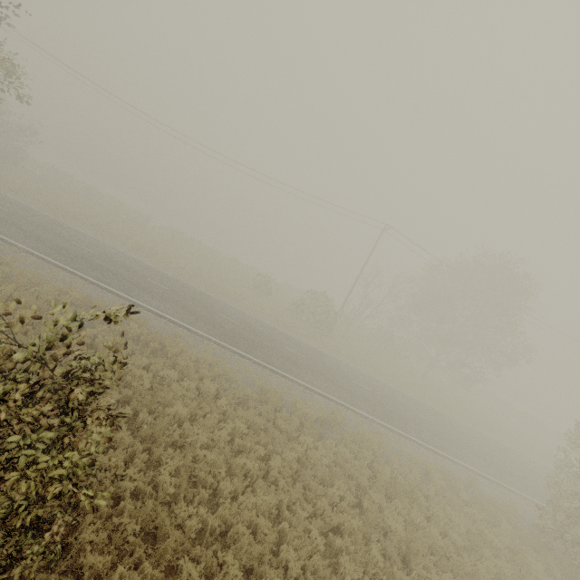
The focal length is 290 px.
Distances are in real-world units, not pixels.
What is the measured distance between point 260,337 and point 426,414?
12.9m

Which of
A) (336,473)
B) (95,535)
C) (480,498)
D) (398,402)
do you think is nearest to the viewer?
(95,535)

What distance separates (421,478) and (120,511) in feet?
40.0

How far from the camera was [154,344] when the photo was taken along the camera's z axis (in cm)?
1191

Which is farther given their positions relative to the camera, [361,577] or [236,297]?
[236,297]

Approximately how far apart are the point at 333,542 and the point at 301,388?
7645mm

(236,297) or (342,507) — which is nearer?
(342,507)

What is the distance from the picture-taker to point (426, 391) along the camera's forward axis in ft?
87.1

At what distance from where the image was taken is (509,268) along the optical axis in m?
24.3

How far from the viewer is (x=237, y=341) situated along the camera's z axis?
1653 cm

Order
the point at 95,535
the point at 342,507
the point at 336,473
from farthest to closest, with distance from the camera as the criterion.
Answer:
the point at 336,473, the point at 342,507, the point at 95,535

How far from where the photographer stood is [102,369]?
3.49 m

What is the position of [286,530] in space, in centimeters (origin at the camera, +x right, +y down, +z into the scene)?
(-8, 615, 741)

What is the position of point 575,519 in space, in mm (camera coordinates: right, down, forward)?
(11679, 9413, 11883)

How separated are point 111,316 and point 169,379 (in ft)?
27.0

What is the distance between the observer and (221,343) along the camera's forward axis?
15.4 metres

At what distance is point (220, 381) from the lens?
12406 millimetres

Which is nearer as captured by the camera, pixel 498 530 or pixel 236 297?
pixel 498 530

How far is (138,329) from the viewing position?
40.9ft

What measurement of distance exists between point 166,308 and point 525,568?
61.4 feet

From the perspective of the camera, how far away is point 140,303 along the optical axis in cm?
1522

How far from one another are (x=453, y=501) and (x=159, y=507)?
458 inches
